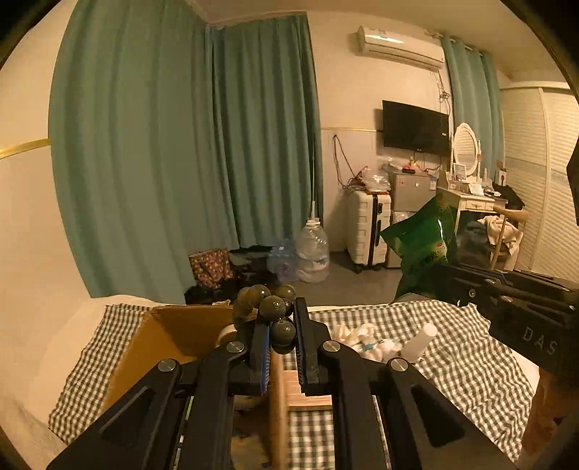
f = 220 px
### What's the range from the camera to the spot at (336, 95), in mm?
It's roughly 1545 mm from the lens.

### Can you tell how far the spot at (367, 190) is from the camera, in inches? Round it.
I'd estimate 61 in.

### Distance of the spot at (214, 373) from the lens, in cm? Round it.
Looks like 6 cm.

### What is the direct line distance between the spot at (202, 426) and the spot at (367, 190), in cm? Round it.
Somewhere around 170 cm.

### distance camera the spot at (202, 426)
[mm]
40 mm or so.

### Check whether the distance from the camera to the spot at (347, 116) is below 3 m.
Yes.

